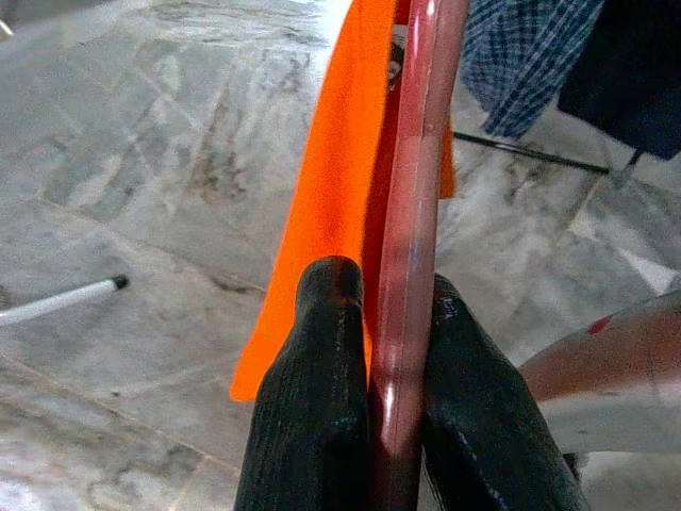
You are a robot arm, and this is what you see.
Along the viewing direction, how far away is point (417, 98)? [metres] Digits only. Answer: 0.083
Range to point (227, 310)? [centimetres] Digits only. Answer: 84.0
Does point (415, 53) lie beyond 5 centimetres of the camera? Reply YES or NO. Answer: YES
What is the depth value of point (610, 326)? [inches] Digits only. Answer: 12.1
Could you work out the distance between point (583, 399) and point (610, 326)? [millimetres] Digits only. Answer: 57
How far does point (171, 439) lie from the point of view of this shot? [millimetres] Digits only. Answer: 696
